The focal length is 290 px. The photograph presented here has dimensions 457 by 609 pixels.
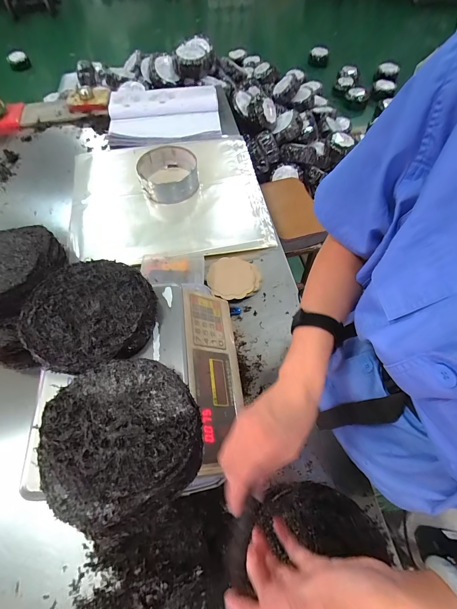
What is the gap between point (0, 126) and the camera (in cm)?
134.0

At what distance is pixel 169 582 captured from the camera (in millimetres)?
547

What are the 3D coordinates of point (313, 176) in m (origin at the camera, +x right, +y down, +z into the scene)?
(0.541, -0.816, 1.870)

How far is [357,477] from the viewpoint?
2.141 feet

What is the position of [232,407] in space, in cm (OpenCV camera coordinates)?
(0.7, 18.0, 51.7)

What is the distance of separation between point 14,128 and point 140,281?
1.391 metres

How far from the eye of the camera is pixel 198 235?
37.93 inches

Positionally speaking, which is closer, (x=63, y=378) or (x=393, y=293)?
(x=393, y=293)

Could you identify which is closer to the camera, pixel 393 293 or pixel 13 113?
pixel 393 293

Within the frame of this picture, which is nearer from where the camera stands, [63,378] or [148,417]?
[148,417]

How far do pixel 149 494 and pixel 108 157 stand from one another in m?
1.290

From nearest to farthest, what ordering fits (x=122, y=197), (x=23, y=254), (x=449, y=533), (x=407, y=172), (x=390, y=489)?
1. (x=407, y=172)
2. (x=449, y=533)
3. (x=390, y=489)
4. (x=23, y=254)
5. (x=122, y=197)

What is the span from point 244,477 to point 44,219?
1268mm

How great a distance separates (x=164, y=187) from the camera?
101.1 centimetres

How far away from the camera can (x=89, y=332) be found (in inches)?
18.24

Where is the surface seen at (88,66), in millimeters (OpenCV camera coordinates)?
(-897, -1524, 1881)

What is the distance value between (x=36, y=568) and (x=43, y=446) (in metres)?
0.417

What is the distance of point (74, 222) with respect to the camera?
40.73 inches

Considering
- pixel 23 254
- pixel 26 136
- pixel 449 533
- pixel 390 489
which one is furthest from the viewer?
pixel 26 136

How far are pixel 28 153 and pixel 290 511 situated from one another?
159.0 cm

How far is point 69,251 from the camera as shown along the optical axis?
1.002 metres

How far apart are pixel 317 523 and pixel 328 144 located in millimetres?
1978

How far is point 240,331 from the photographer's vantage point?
82.1 cm
